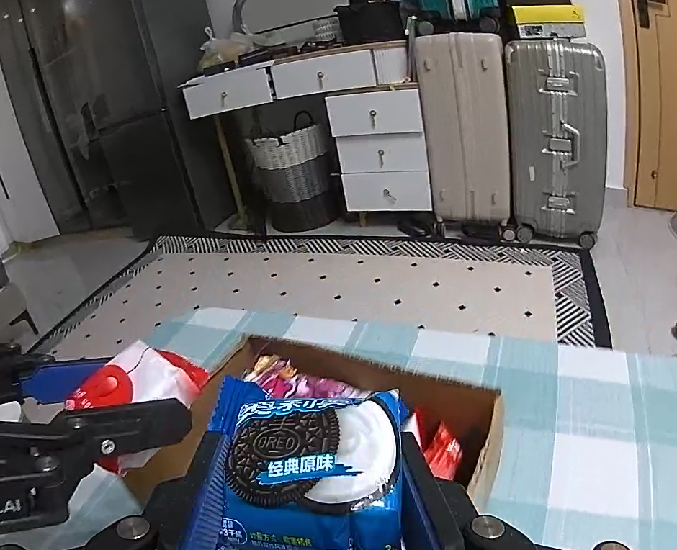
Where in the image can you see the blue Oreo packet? (310,472)
